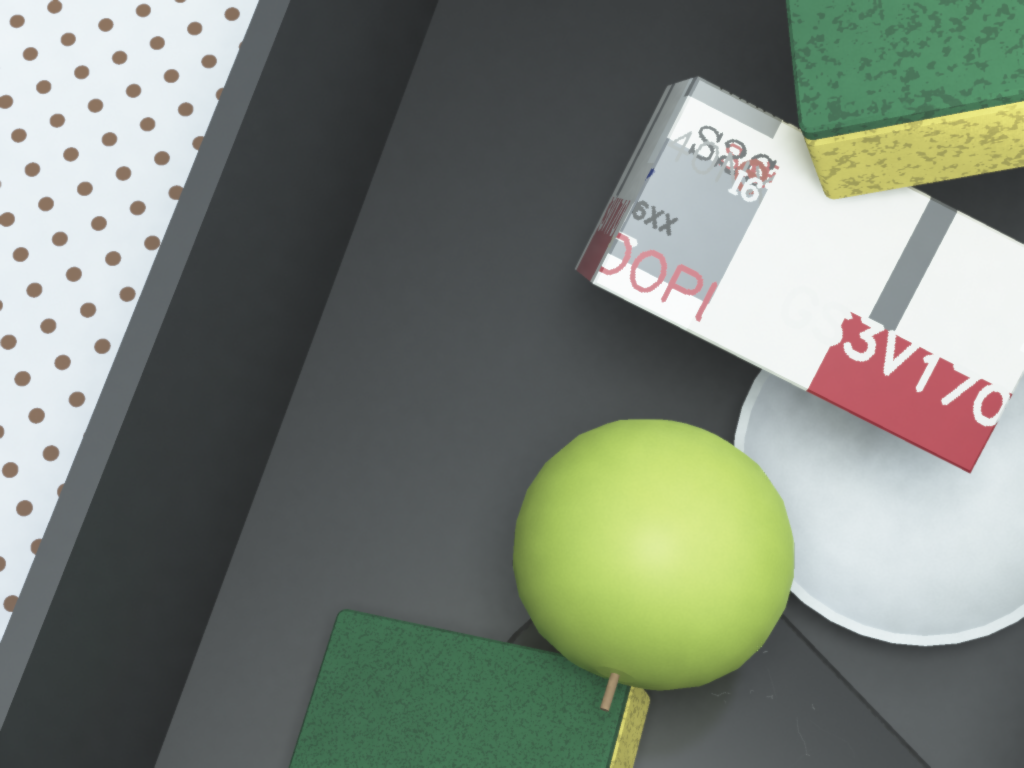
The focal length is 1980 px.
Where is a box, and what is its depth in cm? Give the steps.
Pixel: (815, 273)
Endpoints: (772, 373), (863, 194)
Size in the image = sqrt((863 - 772)^2 + (373 - 194)^2) = 201 px
Actual size: about 5.5 cm
Depth = focal length * actual size / size in the image = 1980 * 5.5 / 201 = 54.2 cm
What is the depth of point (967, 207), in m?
0.668
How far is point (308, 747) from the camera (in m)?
0.582
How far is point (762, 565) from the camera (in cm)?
52.1
